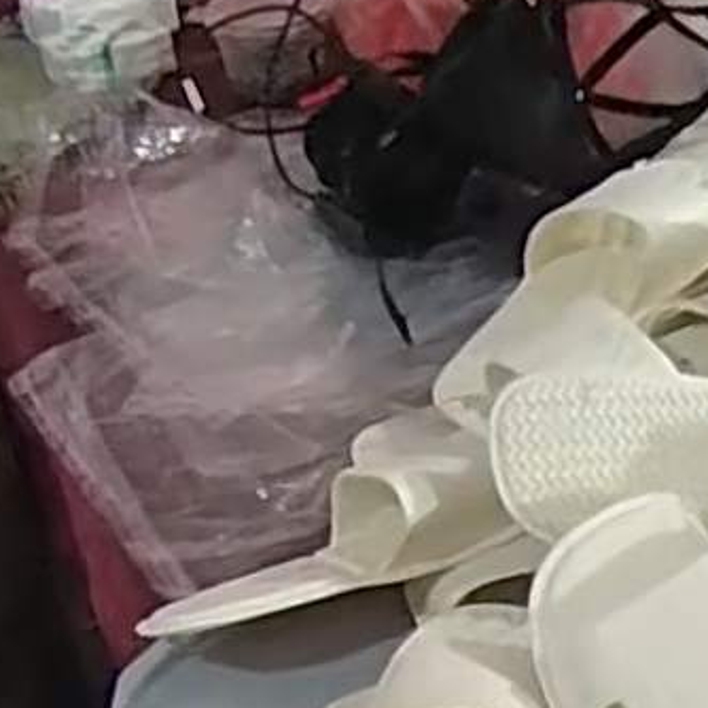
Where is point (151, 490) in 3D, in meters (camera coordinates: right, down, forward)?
(-0.127, 0.088, 0.838)

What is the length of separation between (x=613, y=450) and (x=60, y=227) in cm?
56.3

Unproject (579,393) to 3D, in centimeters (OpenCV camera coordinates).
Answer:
(11.6, 2.0, 65.7)

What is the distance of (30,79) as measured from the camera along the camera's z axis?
1299 millimetres

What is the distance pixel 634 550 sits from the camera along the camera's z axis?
1.928 ft

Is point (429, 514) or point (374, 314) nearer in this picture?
point (429, 514)

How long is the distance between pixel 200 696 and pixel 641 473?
0.271 metres

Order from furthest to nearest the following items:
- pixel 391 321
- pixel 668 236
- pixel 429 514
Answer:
pixel 391 321
pixel 668 236
pixel 429 514

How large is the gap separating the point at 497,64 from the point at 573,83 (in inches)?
2.58

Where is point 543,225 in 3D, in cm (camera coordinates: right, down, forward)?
(12.3, -8.3, 83.2)

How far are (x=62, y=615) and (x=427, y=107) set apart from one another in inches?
23.46

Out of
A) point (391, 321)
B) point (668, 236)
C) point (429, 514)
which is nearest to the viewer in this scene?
point (429, 514)

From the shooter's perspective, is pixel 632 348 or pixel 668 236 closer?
pixel 632 348

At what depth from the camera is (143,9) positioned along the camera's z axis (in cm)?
134.2

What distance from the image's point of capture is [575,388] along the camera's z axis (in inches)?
25.90

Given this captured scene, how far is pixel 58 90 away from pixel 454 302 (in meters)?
0.509

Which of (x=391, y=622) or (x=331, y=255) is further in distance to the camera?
(x=331, y=255)

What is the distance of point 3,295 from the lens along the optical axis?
3.784 ft

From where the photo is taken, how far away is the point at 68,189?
1.135 m

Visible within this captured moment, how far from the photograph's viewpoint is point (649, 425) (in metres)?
0.646

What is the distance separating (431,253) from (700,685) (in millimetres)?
523

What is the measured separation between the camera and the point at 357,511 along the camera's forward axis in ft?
2.531

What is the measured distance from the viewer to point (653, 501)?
59.9 cm
